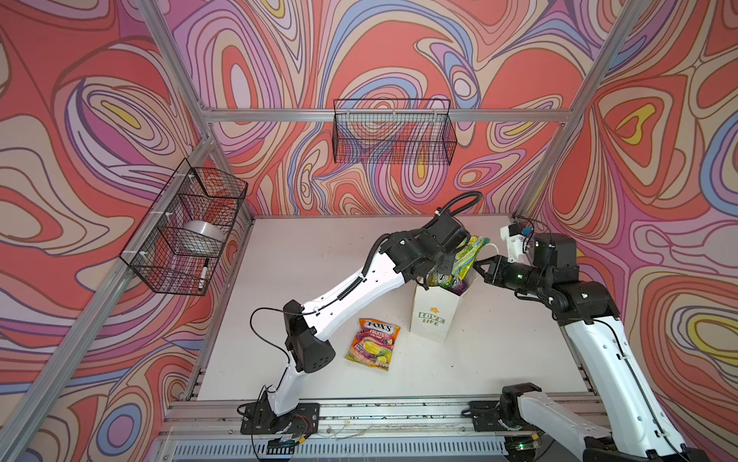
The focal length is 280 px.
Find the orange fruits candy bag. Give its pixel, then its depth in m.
(373, 341), 0.848 m
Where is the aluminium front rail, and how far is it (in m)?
(180, 419), 0.756 m
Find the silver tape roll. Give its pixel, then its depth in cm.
(206, 228), 75.4 cm
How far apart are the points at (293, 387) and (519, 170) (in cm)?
109.5
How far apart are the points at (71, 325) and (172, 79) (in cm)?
68.1
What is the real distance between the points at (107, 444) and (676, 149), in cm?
137.4
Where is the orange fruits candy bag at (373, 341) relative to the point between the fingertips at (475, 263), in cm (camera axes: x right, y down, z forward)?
-25.6, 24.4, 13.8
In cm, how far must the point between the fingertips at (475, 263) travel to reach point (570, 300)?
26.4
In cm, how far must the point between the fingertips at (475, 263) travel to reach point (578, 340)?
28.5
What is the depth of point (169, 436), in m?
0.722
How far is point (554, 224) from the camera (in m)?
1.038
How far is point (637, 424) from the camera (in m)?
0.379
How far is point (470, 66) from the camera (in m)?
0.851
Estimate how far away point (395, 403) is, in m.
0.783
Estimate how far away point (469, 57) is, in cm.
83.1
